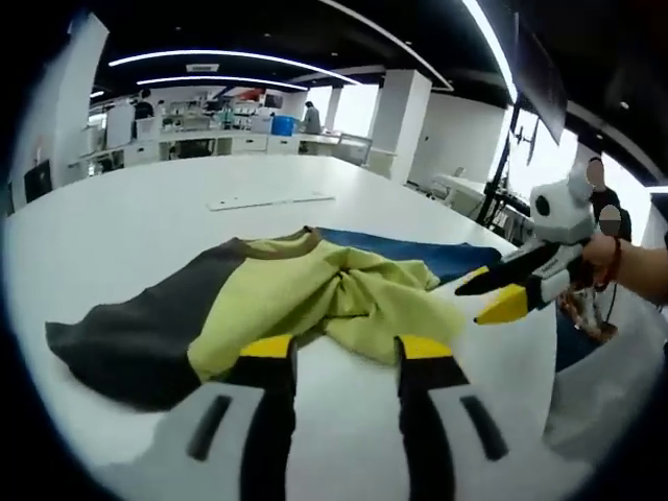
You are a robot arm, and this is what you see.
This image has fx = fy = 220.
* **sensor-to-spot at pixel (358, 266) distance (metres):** 0.2
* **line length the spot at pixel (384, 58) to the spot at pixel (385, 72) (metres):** 0.4
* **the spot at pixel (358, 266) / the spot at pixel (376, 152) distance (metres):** 3.6
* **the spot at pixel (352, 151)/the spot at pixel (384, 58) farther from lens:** spot at pixel (384, 58)
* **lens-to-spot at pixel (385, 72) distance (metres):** 3.7
